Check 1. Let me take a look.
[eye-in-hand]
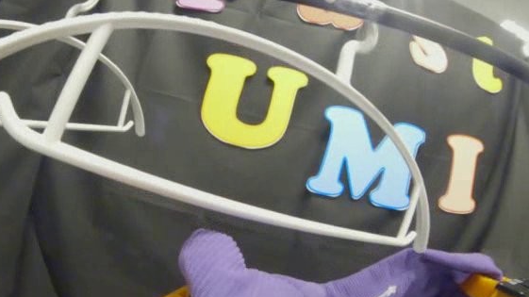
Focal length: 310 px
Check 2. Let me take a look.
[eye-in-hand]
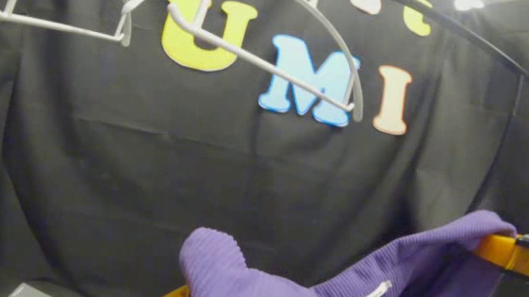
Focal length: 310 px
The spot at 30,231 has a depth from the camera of 907 mm.
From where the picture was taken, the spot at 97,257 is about 989 mm away.
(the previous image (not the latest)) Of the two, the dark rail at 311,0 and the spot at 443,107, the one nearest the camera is the dark rail at 311,0.
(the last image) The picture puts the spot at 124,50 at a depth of 926 mm.
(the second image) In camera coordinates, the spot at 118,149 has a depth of 960 mm.
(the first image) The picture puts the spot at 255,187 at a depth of 936 mm.
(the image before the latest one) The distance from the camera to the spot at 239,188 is 933 mm.
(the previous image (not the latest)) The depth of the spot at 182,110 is 955 mm.
